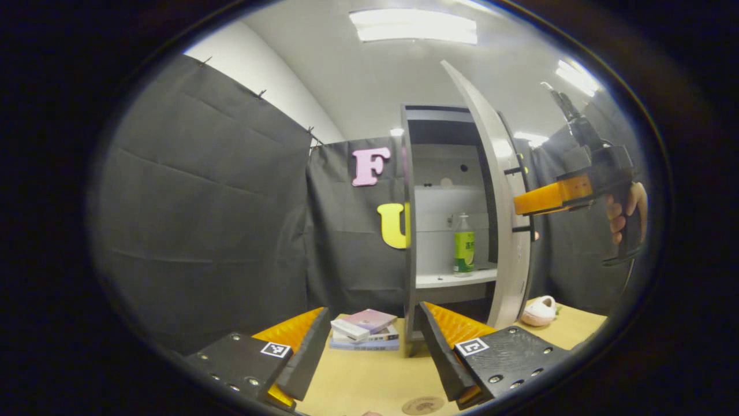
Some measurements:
Which is nearer in depth, the spot at [276, 180] or the spot at [430, 175]?
1) the spot at [430, 175]
2) the spot at [276, 180]
-> 1)
How far off is the spot at [354, 300] from whoever took this picture?
1) 78.2 in
2) 39.2 in
-> 2)
Of the spot at [491, 270] and the spot at [294, 148], which has the smaller depth?
1) the spot at [491, 270]
2) the spot at [294, 148]
-> 1)
